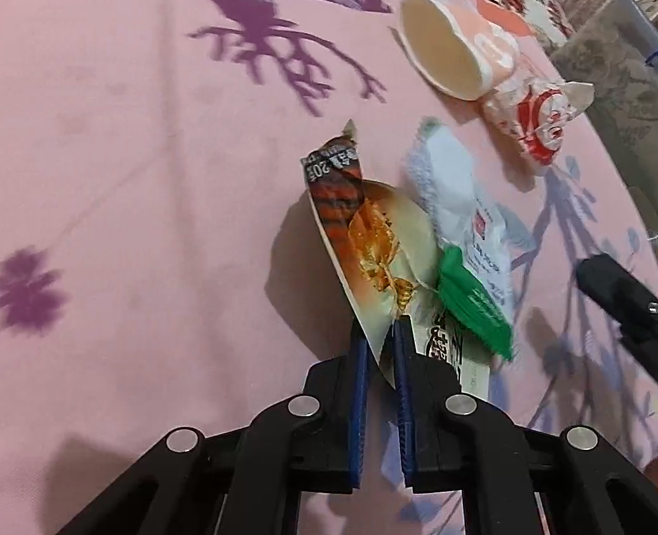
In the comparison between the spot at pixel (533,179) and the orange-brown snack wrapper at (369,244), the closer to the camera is the orange-brown snack wrapper at (369,244).
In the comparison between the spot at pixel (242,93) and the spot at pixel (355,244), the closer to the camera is the spot at pixel (355,244).
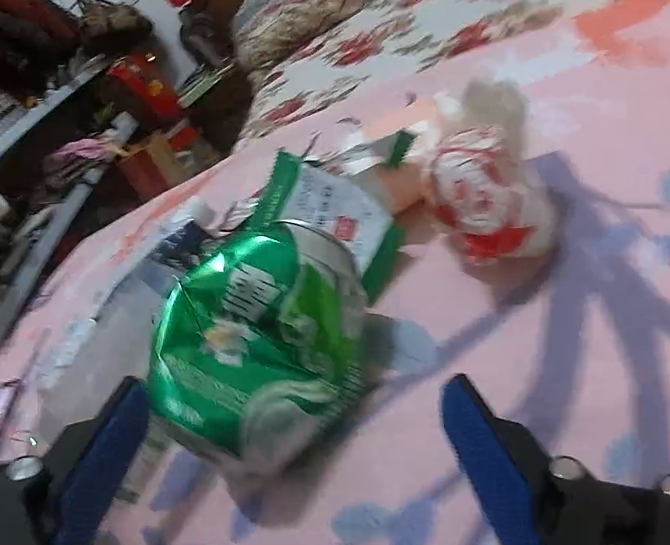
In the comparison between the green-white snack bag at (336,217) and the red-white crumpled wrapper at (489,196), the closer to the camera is the red-white crumpled wrapper.
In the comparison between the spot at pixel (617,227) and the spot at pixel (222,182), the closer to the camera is the spot at pixel (617,227).
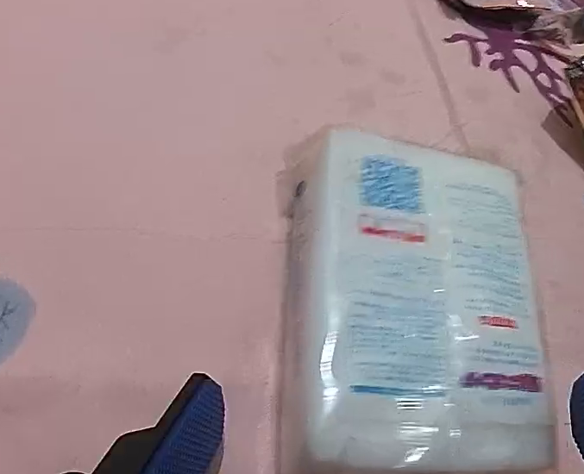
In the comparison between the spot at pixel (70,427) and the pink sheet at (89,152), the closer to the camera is the spot at pixel (70,427).
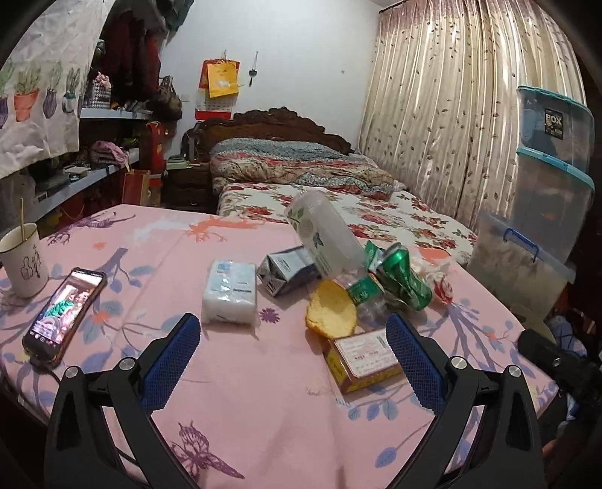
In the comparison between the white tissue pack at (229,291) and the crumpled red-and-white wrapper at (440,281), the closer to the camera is the white tissue pack.
